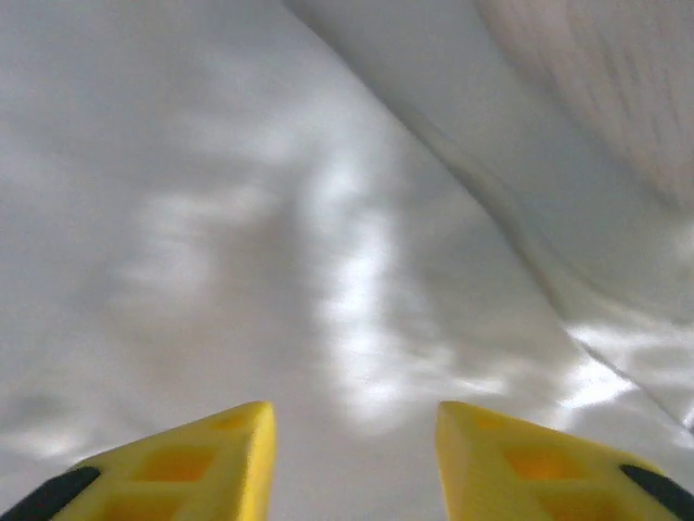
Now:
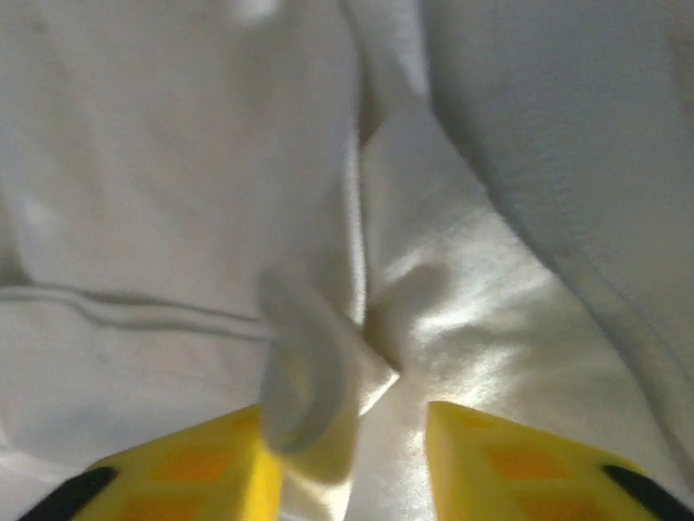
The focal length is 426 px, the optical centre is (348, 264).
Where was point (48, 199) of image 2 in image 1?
out of view
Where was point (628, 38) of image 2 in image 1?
out of view
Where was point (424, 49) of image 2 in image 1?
out of view
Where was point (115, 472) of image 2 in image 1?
on the gripper
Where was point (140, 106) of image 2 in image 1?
out of view
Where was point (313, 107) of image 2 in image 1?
out of view
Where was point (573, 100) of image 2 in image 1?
out of view
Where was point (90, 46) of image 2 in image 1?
out of view
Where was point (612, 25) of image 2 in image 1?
out of view
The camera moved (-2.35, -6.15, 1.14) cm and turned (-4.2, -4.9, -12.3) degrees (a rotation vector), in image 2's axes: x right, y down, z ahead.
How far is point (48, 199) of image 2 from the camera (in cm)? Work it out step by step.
Same point in image 1: out of view, so can't triangulate
Estimated depth ≈ 12.9 cm
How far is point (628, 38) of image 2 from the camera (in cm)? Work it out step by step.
Same point in image 1: out of view, so can't triangulate
Estimated depth ≈ 6.8 cm
